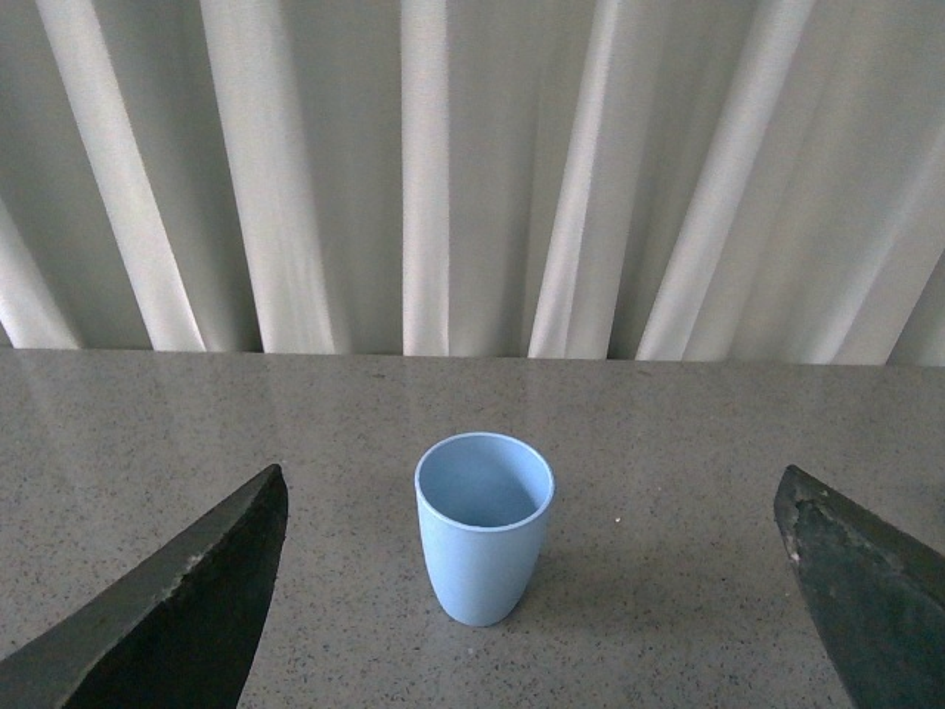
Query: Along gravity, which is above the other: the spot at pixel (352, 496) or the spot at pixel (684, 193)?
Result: It's the spot at pixel (684, 193).
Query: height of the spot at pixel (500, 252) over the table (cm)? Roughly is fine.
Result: Its height is 12 centimeters.
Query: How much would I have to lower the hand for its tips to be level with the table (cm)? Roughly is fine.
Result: The drop is 27 centimeters.
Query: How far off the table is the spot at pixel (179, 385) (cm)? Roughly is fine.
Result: Its height is 0 centimeters.
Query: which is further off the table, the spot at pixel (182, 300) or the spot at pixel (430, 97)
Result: It's the spot at pixel (430, 97).
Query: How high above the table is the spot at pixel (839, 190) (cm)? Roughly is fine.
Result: Its height is 20 centimeters.
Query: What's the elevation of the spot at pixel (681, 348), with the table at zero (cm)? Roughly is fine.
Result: It's 2 centimeters up.
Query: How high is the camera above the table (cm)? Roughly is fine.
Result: The camera is at 34 centimeters.
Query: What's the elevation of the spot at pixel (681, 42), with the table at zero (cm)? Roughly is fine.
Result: It's 32 centimeters up.
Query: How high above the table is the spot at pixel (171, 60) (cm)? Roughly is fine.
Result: It's 29 centimeters up.
